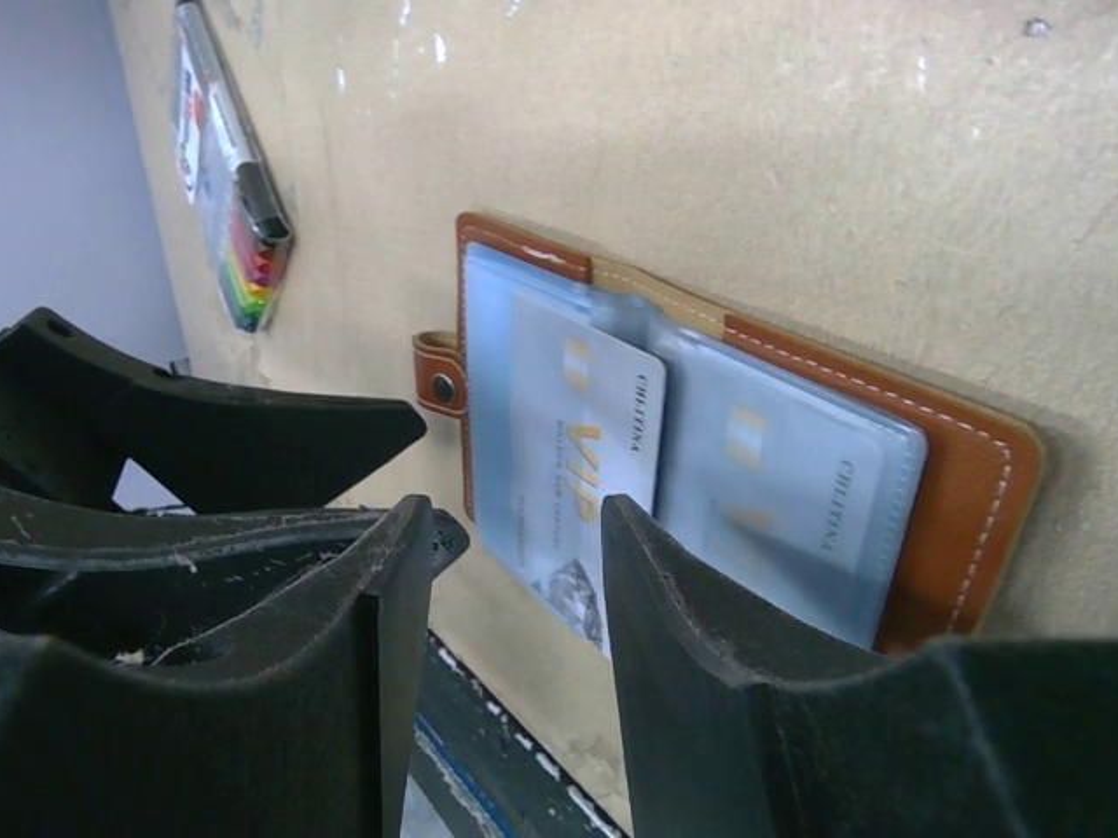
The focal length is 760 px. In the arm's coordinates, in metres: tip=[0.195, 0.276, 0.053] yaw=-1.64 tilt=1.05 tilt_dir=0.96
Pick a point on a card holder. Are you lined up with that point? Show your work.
Card holder: pixel (975, 475)
Spot straight below the gripper: (632, 469)
Gap right in the picture ≈ 0.065 m
Gap up in the picture ≈ 0.026 m
Picture right, in the arm's axes = (cos(yaw), sin(yaw)) = (cos(-1.64), sin(-1.64)) = (-0.069, -0.998)
Picture up, in the arm's axes = (-sin(yaw), cos(yaw)) = (0.998, -0.069)
Move = gap right * picture right + gap up * picture up = 0.065 * (-0.069, -0.998) + 0.026 * (0.998, -0.069) = (0.021, -0.067) m
New position = tip + move = (0.195, 0.276) + (0.021, -0.067) = (0.216, 0.209) m
Length of the move = sqrt(0.021^2 + (-0.067)^2) = 0.070 m
Lined up (within 0.02 m)? 0.070 >= 0.02, so no
